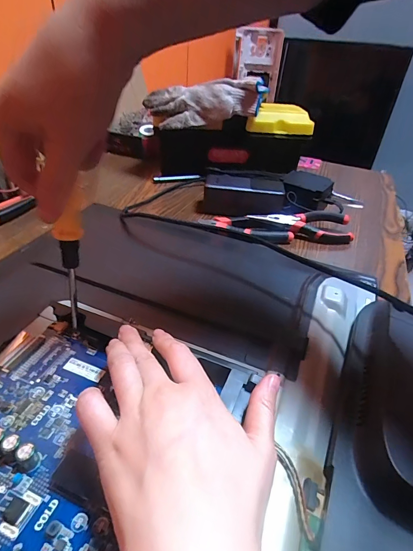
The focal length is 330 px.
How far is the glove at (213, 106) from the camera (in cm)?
57.2
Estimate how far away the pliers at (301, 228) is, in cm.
50.3
